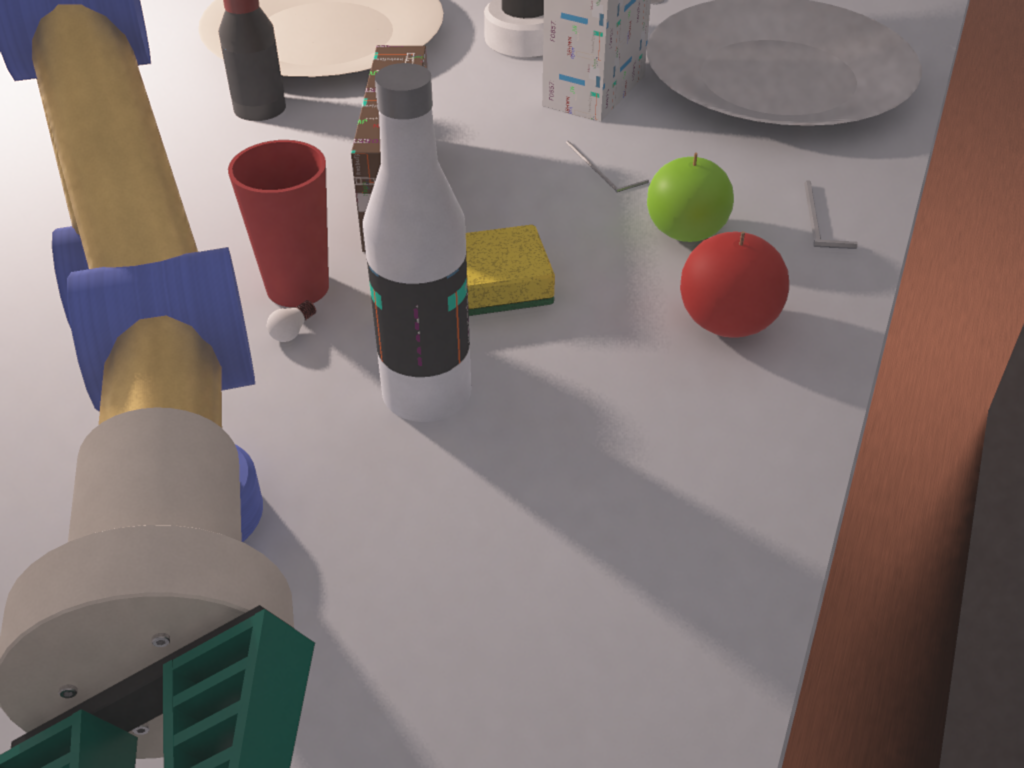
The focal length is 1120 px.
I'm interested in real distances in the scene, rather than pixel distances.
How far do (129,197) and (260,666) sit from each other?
8.91 inches

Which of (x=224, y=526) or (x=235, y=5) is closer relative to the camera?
(x=224, y=526)

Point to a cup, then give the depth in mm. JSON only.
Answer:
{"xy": [285, 217], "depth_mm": 756}

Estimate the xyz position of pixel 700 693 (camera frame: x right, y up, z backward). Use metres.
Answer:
(0.099, -0.162, -0.589)

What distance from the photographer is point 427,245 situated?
63.9 cm

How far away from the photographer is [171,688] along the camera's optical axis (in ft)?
0.999

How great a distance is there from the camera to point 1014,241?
84.53 inches

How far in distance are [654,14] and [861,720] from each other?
2.933 feet

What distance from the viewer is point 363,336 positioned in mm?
796

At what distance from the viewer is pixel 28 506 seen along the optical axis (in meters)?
0.683

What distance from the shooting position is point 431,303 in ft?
2.190

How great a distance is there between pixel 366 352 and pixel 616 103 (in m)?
0.391

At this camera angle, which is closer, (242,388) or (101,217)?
(101,217)

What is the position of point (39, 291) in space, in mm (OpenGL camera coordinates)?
(-351, 69, -834)

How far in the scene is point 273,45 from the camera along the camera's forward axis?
979 millimetres

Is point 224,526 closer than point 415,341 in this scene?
Yes

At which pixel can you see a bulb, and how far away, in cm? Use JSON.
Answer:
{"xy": [289, 321], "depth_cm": 77.7}

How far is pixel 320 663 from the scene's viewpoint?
1.976 ft
